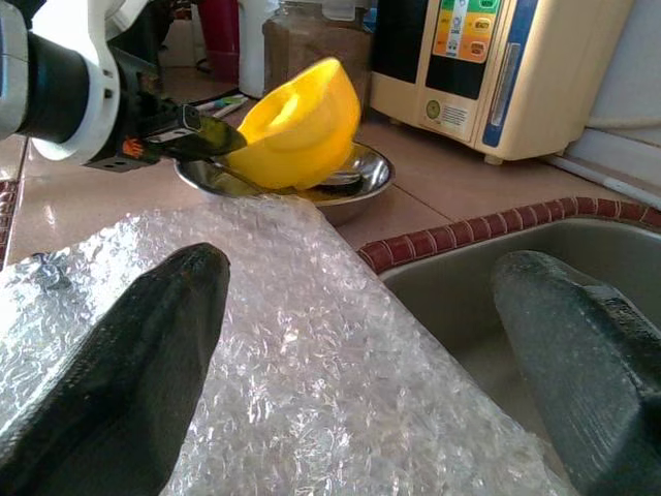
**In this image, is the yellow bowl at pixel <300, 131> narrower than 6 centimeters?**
no

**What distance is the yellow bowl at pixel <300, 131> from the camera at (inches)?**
around 9.8 inches

